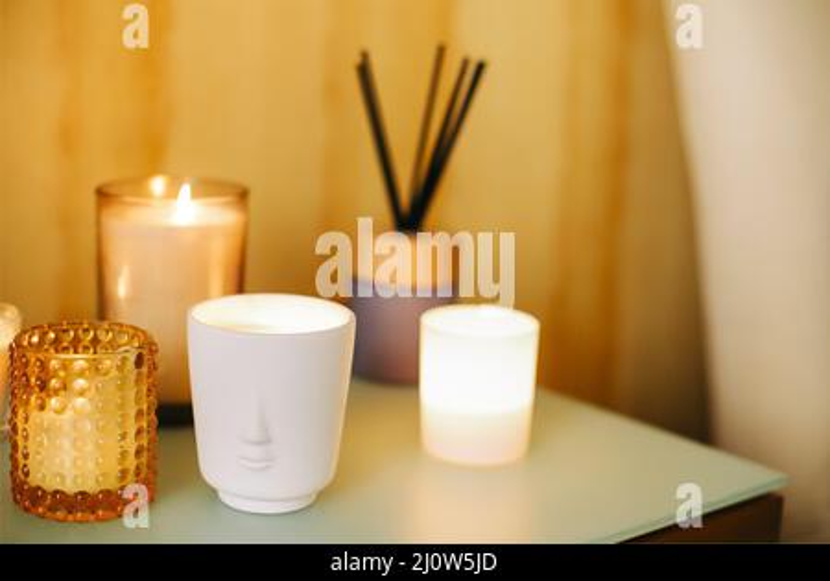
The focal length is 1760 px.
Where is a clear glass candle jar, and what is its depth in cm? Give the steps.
Pixel: (168, 262)
Edges: (163, 423), (174, 177)
Apparent size = √((174 − 163)² + (423 − 177)²) = 246 px
Real size ≈ 12.8 cm
Depth = focal length × real size / apparent size = 1760 × 12.8 / 246 = 91.6 cm
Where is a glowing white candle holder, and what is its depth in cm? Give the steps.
Pixel: (476, 382)
Edges: (474, 463), (480, 305)
Apparent size = √((480 − 474)² + (463 − 305)²) = 158 px
Real size ≈ 8.3 cm
Depth = focal length × real size / apparent size = 1760 × 8.3 / 158 = 92.5 cm
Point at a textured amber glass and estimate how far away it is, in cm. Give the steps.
Pixel: (82, 419)
Edges: (72, 521), (91, 323)
Apparent size = √((91 − 72)² + (521 − 323)²) = 199 px
Real size ≈ 9.3 cm
Depth = focal length × real size / apparent size = 1760 × 9.3 / 199 = 82.3 cm
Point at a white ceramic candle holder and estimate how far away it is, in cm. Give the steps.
Pixel: (270, 395)
Edges: (266, 511), (273, 296)
Apparent size = √((273 − 266)² + (511 − 296)²) = 215 px
Real size ≈ 10.2 cm
Depth = focal length × real size / apparent size = 1760 × 10.2 / 215 = 83.5 cm
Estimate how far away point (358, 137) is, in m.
1.092
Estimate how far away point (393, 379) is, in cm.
103.7
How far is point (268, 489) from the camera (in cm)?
83.5
